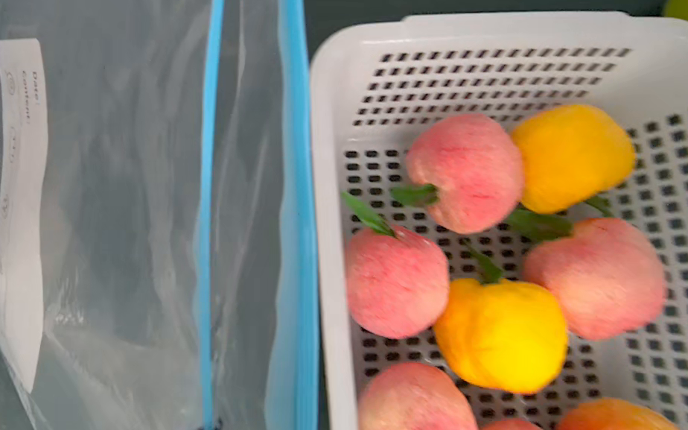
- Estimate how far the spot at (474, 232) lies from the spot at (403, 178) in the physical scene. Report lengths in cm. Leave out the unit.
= 6.4
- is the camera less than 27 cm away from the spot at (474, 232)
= No
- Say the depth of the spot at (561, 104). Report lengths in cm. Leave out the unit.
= 41.9
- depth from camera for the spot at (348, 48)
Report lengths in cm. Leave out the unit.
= 31.1
